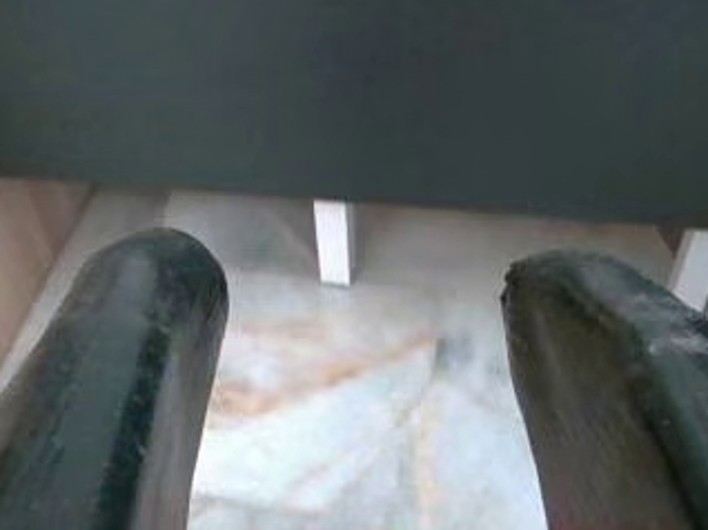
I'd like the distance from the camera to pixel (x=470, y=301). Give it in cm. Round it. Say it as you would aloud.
One hundred five centimetres

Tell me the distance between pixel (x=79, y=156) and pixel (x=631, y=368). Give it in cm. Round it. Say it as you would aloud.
Eighty-seven centimetres

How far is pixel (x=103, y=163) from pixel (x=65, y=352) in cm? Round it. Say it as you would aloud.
Eighty-five centimetres

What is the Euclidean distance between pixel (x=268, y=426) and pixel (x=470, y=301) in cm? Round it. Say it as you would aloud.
Twenty-eight centimetres

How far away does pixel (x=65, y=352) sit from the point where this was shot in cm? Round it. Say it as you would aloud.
Seven centimetres

